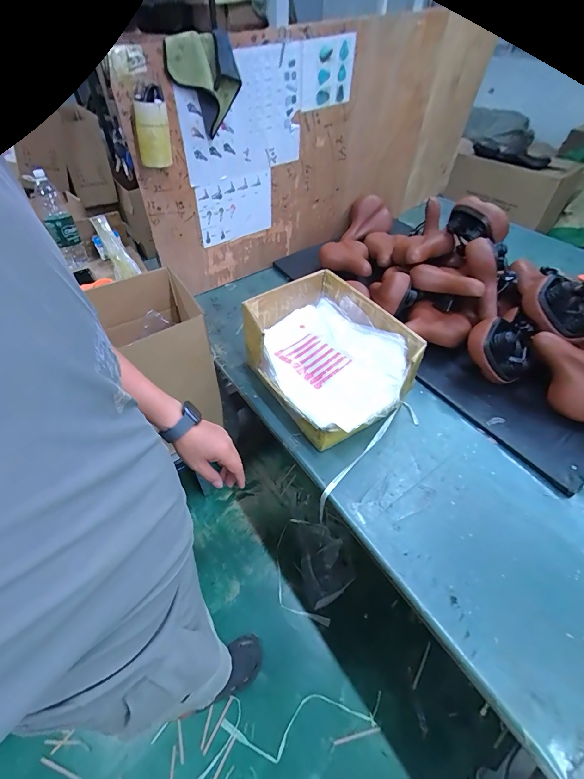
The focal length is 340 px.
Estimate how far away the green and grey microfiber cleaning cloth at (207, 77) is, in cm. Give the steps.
Opposite edges: (181, 33), (213, 139)
Real size: about 29.5 cm
Size in the image = sqrt((213 - 181)^2 + (139 - 33)^2) = 111 px
Depth = focal length * real size / size in the image = 340 * 29.5 / 111 = 90.4 cm
